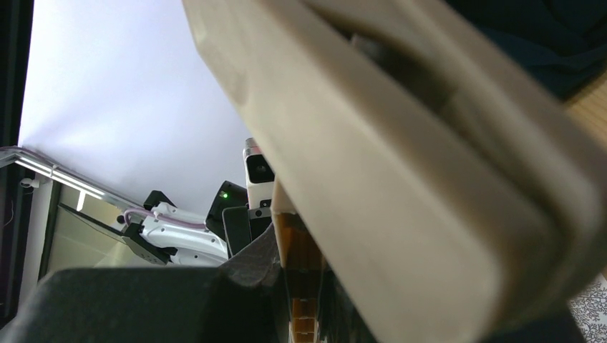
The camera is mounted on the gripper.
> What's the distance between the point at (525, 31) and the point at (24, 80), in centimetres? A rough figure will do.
~104 cm.
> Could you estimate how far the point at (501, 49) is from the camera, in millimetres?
~310 mm.
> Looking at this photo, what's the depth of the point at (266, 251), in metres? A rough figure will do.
~0.09 m.
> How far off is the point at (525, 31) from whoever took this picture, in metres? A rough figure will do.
~0.31 m.
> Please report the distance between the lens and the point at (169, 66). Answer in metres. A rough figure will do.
~0.73 m.
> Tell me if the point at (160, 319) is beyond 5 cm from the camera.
No.
